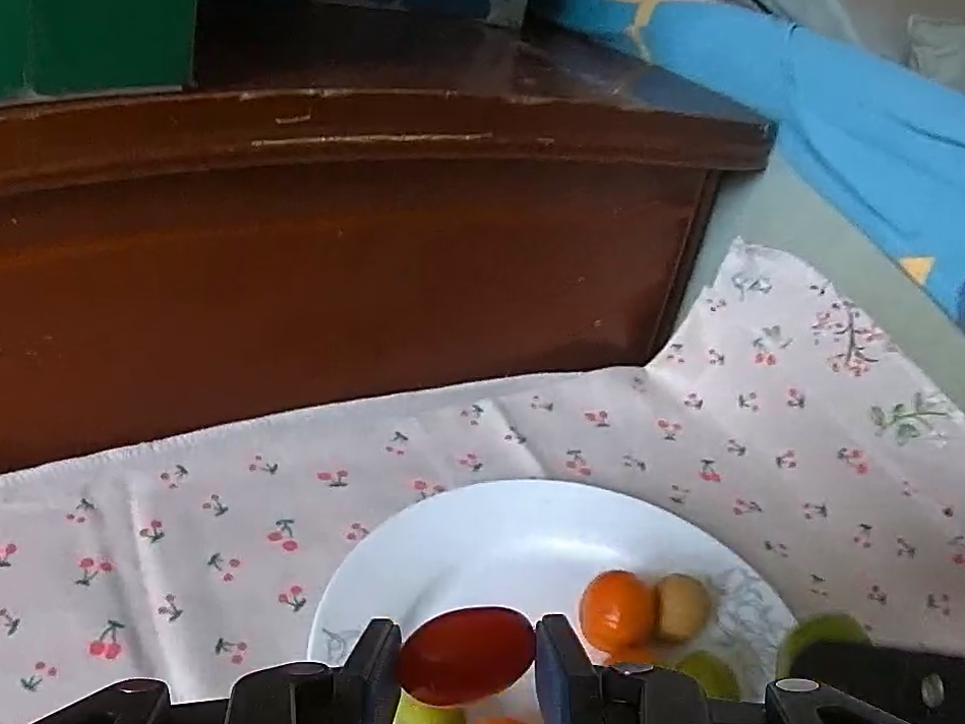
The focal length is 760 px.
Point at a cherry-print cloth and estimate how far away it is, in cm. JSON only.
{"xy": [15, 564], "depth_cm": 26.6}
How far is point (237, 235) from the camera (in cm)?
28.5
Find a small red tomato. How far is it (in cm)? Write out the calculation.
Position in the image: (465, 657)
Edges: (455, 610), (477, 700)
Span in pixels = sqrt((477 - 455)^2 + (700 - 610)^2) = 93 px
Physical span: about 1.8 cm
Depth = focal length * physical span / span in pixels = 760 * 1.8 / 93 = 14.7 cm
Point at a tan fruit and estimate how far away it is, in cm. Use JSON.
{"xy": [682, 605], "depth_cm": 28.5}
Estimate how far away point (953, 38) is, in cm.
77.7
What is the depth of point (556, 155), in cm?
31.6
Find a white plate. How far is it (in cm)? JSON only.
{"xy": [524, 531], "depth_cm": 32.5}
